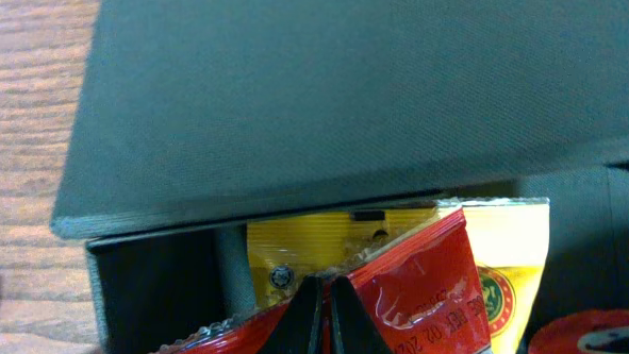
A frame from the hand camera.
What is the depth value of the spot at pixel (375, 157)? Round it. 7cm
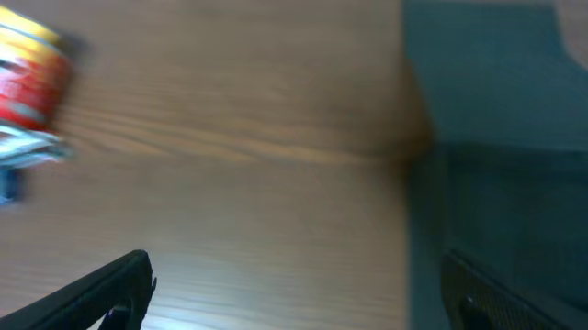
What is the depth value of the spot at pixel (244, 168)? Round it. 33cm
